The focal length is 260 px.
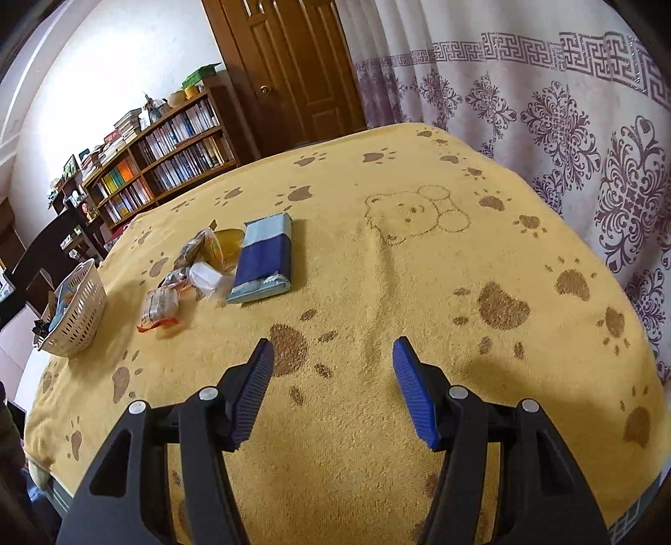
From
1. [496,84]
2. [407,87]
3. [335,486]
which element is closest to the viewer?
[335,486]

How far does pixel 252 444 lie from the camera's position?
13.5 cm

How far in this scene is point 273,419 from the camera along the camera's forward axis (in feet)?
0.48

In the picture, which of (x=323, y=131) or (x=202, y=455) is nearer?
(x=202, y=455)

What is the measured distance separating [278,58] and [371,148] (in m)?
1.41

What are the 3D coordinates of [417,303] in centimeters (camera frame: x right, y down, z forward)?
(6.1, 2.0, 18.0)

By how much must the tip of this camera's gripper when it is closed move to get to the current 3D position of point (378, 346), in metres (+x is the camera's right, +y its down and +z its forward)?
(0.029, 0.010, 0.036)

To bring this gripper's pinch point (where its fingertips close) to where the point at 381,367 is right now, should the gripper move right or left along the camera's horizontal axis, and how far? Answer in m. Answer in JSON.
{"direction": "right", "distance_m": 0.029}

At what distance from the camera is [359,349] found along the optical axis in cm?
16.8

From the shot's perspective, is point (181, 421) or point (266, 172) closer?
point (181, 421)

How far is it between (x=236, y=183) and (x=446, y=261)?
1.424 feet

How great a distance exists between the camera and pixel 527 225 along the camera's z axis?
7.73 inches

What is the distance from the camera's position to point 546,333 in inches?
5.07

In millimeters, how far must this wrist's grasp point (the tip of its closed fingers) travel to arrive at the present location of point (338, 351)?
44

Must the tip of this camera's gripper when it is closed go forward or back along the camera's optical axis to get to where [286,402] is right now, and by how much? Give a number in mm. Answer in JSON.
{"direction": "forward", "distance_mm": 23}

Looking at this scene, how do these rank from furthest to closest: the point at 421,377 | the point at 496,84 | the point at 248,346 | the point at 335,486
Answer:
1. the point at 496,84
2. the point at 248,346
3. the point at 335,486
4. the point at 421,377

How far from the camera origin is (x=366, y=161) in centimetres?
38.1

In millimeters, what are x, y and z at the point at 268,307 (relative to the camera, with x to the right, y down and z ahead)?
(-56, 27, 216)

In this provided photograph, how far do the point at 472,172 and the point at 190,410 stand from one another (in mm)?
371

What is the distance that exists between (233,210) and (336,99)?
1.43m

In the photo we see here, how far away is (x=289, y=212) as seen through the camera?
12.71 inches

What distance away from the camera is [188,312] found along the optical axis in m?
0.24

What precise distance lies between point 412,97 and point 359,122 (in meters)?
0.74

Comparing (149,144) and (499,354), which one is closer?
(499,354)

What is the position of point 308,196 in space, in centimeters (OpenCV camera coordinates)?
(-3.4, -10.8, 34.0)

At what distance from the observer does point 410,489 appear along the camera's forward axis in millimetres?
96

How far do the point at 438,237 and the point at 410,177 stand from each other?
130 millimetres
